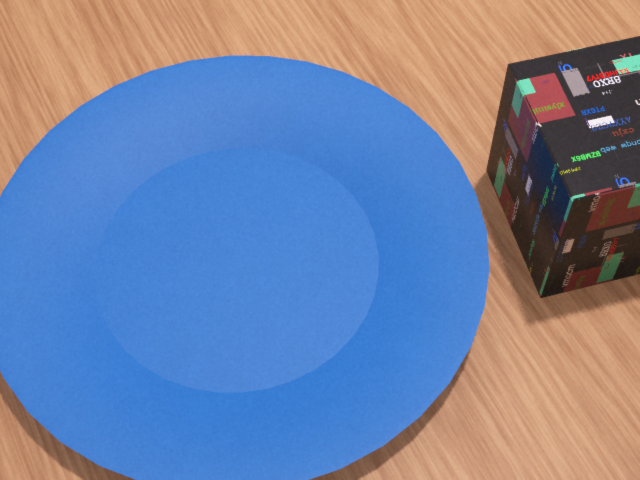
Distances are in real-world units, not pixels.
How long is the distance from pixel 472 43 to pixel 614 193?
6.40 inches

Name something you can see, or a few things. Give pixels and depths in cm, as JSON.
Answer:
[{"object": "plate", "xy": [237, 272], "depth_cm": 46.8}]

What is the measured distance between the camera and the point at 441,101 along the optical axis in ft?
1.713

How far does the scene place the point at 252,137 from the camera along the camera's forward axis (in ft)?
1.655

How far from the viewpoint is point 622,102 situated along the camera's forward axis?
425mm

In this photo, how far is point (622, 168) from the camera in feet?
1.339

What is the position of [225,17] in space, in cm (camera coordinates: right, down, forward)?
(-4.8, -11.3, 55.3)

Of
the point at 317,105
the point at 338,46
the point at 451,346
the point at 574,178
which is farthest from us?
the point at 338,46

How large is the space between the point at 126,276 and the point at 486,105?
189 mm

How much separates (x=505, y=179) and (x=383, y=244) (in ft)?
0.198

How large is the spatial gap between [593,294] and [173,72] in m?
0.217

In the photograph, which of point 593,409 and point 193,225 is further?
point 193,225

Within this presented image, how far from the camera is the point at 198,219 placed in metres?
0.483

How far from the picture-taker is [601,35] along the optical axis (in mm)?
543

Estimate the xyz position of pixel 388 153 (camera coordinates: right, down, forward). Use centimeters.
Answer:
(3.1, -3.9, 49.1)

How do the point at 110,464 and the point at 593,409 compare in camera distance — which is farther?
the point at 593,409

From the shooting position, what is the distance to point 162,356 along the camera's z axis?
1.468ft

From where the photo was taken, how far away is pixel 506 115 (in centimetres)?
45.3
